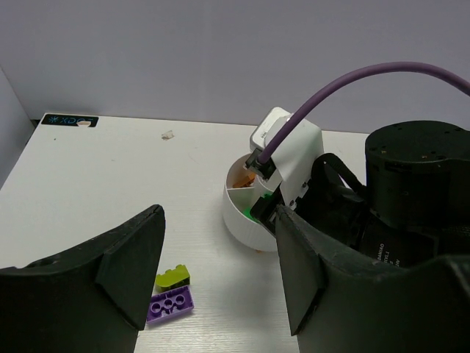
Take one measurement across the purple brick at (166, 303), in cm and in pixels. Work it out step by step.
Physical span: about 3.4 cm
Endpoints: (163, 293), (172, 317)
Span in the image = sqrt((172 - 163)^2 + (317 - 293)^2) = 26 px
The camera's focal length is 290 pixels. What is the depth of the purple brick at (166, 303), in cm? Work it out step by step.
Distance from the camera = focal length * physical span / span in the image = 290 * 3.4 / 26 = 37.9 cm
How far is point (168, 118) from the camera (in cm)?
64.4
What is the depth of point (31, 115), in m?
0.626
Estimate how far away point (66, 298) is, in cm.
6.2
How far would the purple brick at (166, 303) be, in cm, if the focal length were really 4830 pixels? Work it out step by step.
Distance from the camera = focal length * physical span / span in the image = 4830 * 3.4 / 26 = 631.6 cm
